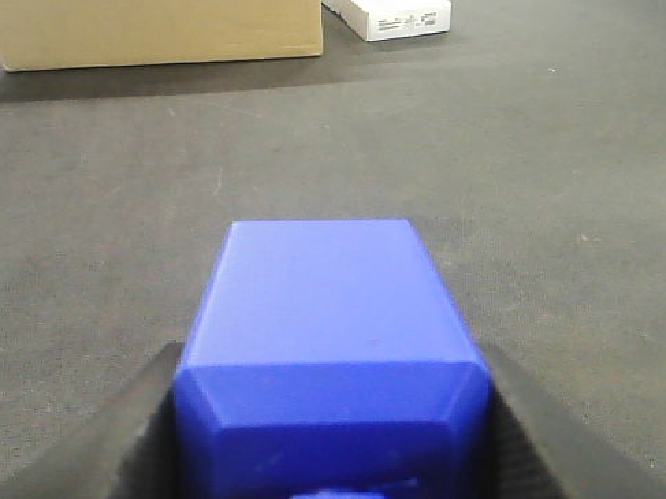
Operator: Need depth of the spot at (651, 486) from the camera.
1: 13.1 cm 2: 5.0 cm 3: 3.1 cm 4: 8.1 cm
Robot: 4
Operator: what depth is the dark grey conveyor at (570, 155) at
1: 138.9 cm 2: 97.8 cm 3: 68.8 cm
Robot: 3
Operator: Seen from the camera, which is farther off, the spot at (663, 62) or the spot at (163, 201)?
1: the spot at (163, 201) 2: the spot at (663, 62)
Robot: 2
Operator: distance camera the spot at (520, 138)
1: 72.4 cm 2: 103.0 cm
Robot: 1
Operator: I want to know how far the spot at (130, 395) is from the camera.
1: 10.1 cm 2: 19.3 cm 3: 5.3 cm 4: 36.8 cm
Robot: 1
Operator: Tell me the distance from the viewpoint to the spot at (108, 231).
1: 101.0 cm 2: 59.5 cm 3: 35.1 cm 4: 171.3 cm
Robot: 2
Operator: Tell me the distance from the viewpoint to the spot at (610, 155).
1: 68.5 cm 2: 31.9 cm
Robot: 1
